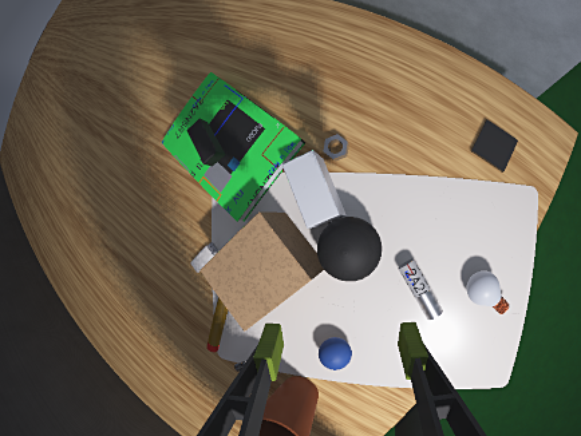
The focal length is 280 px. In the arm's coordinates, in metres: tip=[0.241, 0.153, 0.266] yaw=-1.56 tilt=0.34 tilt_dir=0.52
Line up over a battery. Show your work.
Battery: at (421, 289)
Going straight down, the gripper lands at: (366, 273)
Offset right in the image ≈ 0.062 m
Offset up in the image ≈ -0.013 m
Image right, in the arm's axes = (cos(yaw), sin(yaw)) = (cos(-1.56), sin(-1.56)) = (0.011, -1.000)
Image up, in the arm's axes = (-sin(yaw), cos(yaw)) = (1.000, 0.011)
Move = offset right × image right + offset up × image up = 0.062 × (0.011, -1.000) + (-0.013) × (1.000, 0.011) = (-0.012, -0.062) m
New position = tip + move = (0.241, 0.153) + (-0.012, -0.062) = (0.229, 0.091) m
Length of the move = √((-0.012)² + (-0.062)²) = 0.063 m
Lined up before the move (within 0.02 m)? 0.063 ≥ 0.02, so no
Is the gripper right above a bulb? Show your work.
Bulb: at (486, 292)
Going straight down, the gripper lands at: (366, 273)
Offset right in the image ≈ 0.131 m
Offset up in the image ≈ -0.012 m
Image right, in the arm's axes = (cos(yaw), sin(yaw)) = (cos(-1.56), sin(-1.56)) = (0.011, -1.000)
Image up, in the arm's axes = (-sin(yaw), cos(yaw)) = (1.000, 0.011)
Move = offset right × image right + offset up × image up = 0.131 × (0.011, -1.000) + (-0.012) × (1.000, 0.011) = (-0.011, -0.131) m
New position = tip + move = (0.241, 0.153) + (-0.011, -0.131) = (0.230, 0.022) m
Length of the move = √((-0.011)² + (-0.131)²) = 0.131 m
Lined up (within 0.02 m)? 0.131 ≥ 0.02, so no
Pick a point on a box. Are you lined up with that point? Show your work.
Box: at (261, 266)
Going straight down, the gripper lands at: (366, 273)
Offset right in the image ≈ -0.094 m
Offset up in the image ≈ 0.018 m
Image right, in the arm's axes = (cos(yaw), sin(yaw)) = (cos(-1.56), sin(-1.56)) = (0.011, -1.000)
Image up, in the arm's axes = (-sin(yaw), cos(yaw)) = (1.000, 0.011)
Move = offset right × image right + offset up × image up = -0.094 × (0.011, -1.000) + 0.018 × (1.000, 0.011) = (0.017, 0.094) m
New position = tip + move = (0.241, 0.153) + (0.017, 0.094) = (0.258, 0.247) m
Length of the move = √(0.017² + 0.094²) = 0.096 m
Lined up (within 0.02 m)? 0.096 ≥ 0.02, so no
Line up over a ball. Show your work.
Ball: at (350, 249)
Going straight down, the gripper lands at: (366, 273)
Offset right in the image ≈ -0.010 m
Offset up in the image ≈ 0.035 m
Image right, in the arm's axes = (cos(yaw), sin(yaw)) = (cos(-1.56), sin(-1.56)) = (0.011, -1.000)
Image up, in the arm's axes = (-sin(yaw), cos(yaw)) = (1.000, 0.011)
Move = offset right × image right + offset up × image up = -0.010 × (0.011, -1.000) + 0.035 × (1.000, 0.011) = (0.035, 0.010) m
New position = tip + move = (0.241, 0.153) + (0.035, 0.010) = (0.276, 0.163) m
Length of the move = √(0.035² + 0.010²) = 0.036 m
Lined up before the move (within 0.02 m)? 0.036 ≥ 0.02, so no
